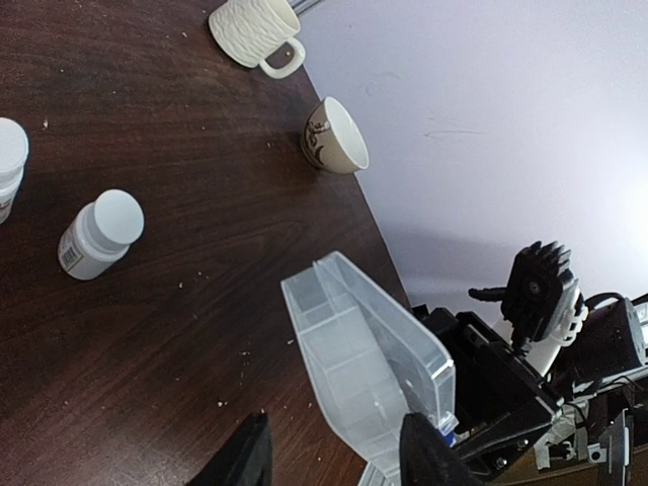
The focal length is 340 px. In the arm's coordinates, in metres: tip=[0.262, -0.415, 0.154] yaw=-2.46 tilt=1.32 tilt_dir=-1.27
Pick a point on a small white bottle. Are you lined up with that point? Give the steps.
Small white bottle: at (108, 225)
Where the gripper would land if it went straight down: (131, 432)
Error right in the picture ≈ -0.068 m
Error up in the picture ≈ 0.077 m
Picture right, in the arm's axes = (cos(yaw), sin(yaw)) = (cos(-2.46), sin(-2.46)) = (-0.777, -0.630)
Picture up, in the arm's axes = (-sin(yaw), cos(yaw)) = (0.630, -0.777)
Move = error right × picture right + error up × picture up = -0.068 × (-0.777, -0.630) + 0.077 × (0.630, -0.777) = (0.101, -0.017) m
New position = tip + move = (0.262, -0.415) + (0.101, -0.017) = (0.363, -0.432) m
Length of the move = √(0.101² + (-0.017)²) = 0.102 m
Lined up (within 0.02 m)? 0.102 ≥ 0.02, so no
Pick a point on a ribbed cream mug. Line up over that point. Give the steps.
Ribbed cream mug: at (248, 29)
Where the gripper would land if it went straight down: (131, 432)
Error right in the picture ≈ -0.071 m, ignoring height (the point only appears right of the landing spot because of the viewpoint)
Error up in the picture ≈ 0.411 m
Picture right, in the arm's axes = (cos(yaw), sin(yaw)) = (cos(-2.46), sin(-2.46)) = (-0.777, -0.630)
Picture up, in the arm's axes = (-sin(yaw), cos(yaw)) = (0.630, -0.777)
Move = error right × picture right + error up × picture up = -0.071 × (-0.777, -0.630) + 0.411 × (0.630, -0.777) = (0.314, -0.275) m
New position = tip + move = (0.262, -0.415) + (0.314, -0.275) = (0.576, -0.690) m
Length of the move = √(0.314² + (-0.275)²) = 0.417 m
Lined up to begin with (within 0.02 m)? 0.417 ≥ 0.02, so no
